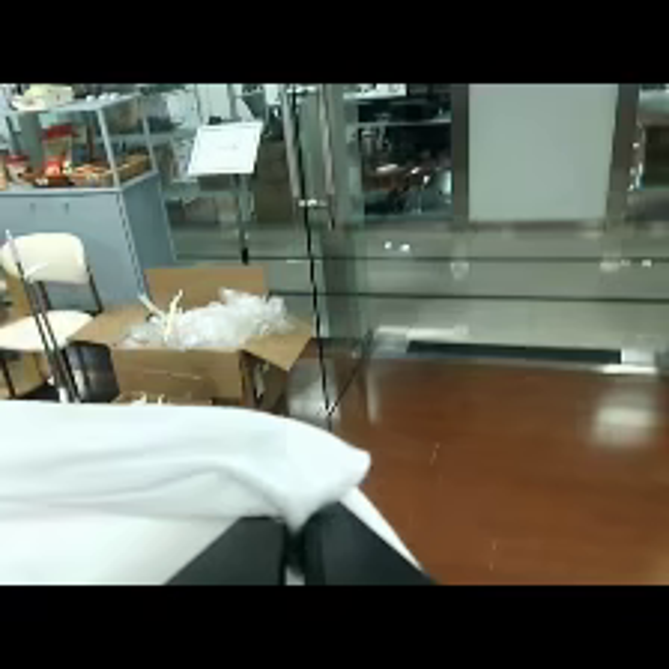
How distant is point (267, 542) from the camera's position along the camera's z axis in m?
0.153

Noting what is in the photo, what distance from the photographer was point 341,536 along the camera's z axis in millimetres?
157
